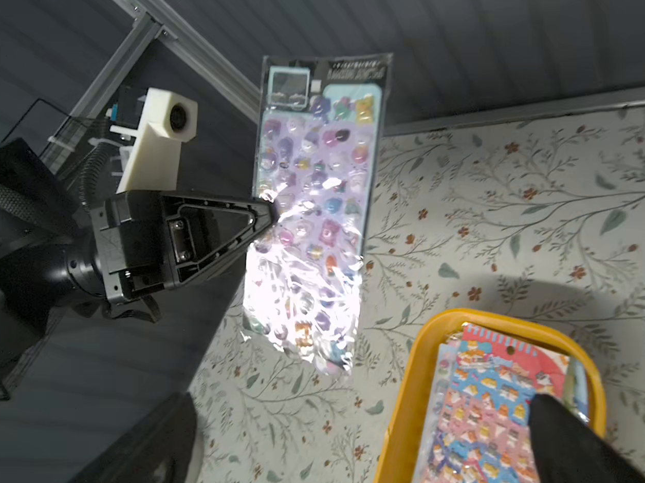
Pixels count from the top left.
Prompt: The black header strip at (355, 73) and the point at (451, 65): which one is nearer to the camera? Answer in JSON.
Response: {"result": "black header strip at (355, 73)"}

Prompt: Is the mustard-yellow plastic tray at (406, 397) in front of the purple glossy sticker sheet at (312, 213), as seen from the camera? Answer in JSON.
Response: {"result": false}

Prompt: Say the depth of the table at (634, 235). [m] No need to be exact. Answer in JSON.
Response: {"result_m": 0.30}

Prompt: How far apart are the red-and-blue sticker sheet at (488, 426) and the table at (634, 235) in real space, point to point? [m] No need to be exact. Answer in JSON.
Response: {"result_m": 0.22}

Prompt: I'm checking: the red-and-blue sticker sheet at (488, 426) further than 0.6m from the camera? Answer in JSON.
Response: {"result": false}

